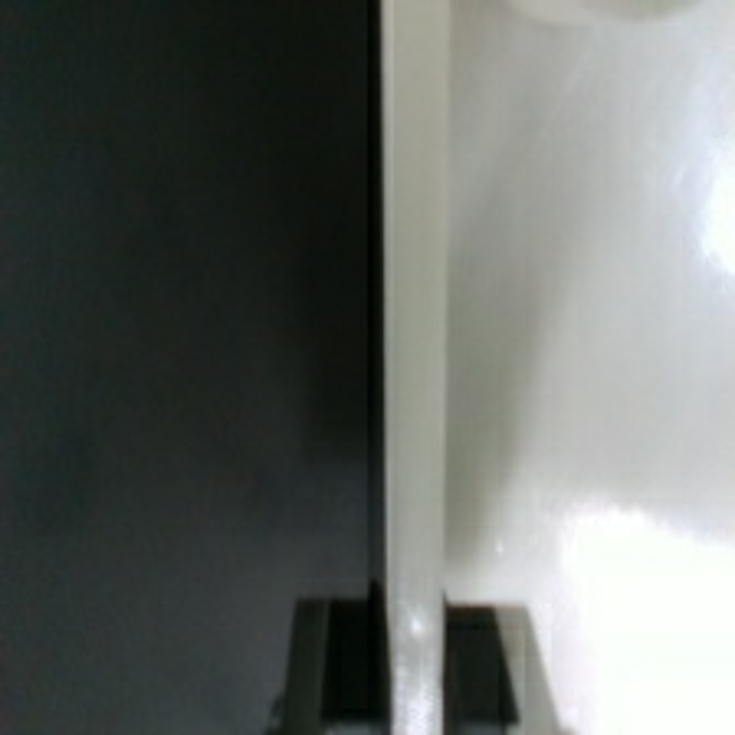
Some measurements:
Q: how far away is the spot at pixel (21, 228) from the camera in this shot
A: The depth is 110 mm.
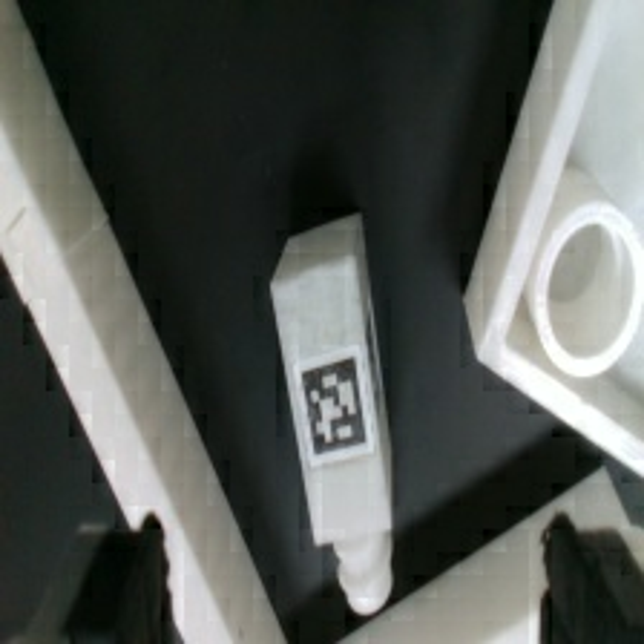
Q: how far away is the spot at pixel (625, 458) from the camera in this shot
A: The depth is 151 mm.
